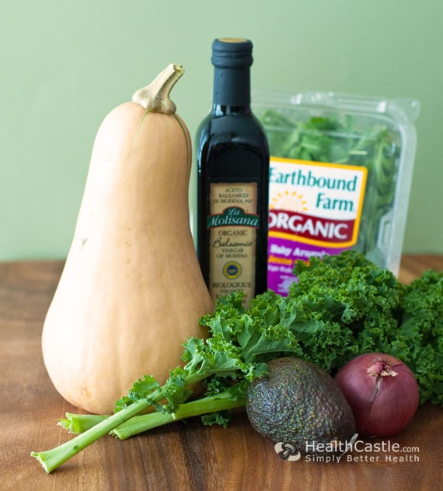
Prompt: How much does the plastic clamshell container measure along its longest side, in metres? Use a full sentence.
Response: Taking its longest dimension, the plastic clamshell container measures about 0.212 m.

Prompt: ok so the plastic clamshell container and the black bottle cap, which one is further away from the camera in this shot
Use a full sentence.
Response: Of the two, the plastic clamshell container and the black bottle cap, the farther is the plastic clamshell container.

Prompt: what length is the butternut squash
(Unit: metres) Use a full sentence.
Response: In the real world, the longest dimension of the butternut squash is about 0.274 m.

Prompt: Find the depth of the avocado. (Unit: metres) Tell me briefly.
Response: The avocado lies at roughly 0.777 m from the camera.

Prompt: How wide should I open the fingers to get around the black bottle cap, in metres? Tell me briefly.
Response: In reality, the black bottle cap is 0.032 m wide.

Prompt: How much jaw opening does the dark glass bottle at column 231, row 179 require, in metres? Use a full sentence.
Response: The real width of the dark glass bottle at column 231, row 179 is roughly 0.058 m.

Prompt: width of the plastic clamshell container, in metres? Use a full sentence.
Response: The real width of the plastic clamshell container is roughly 0.143 m.

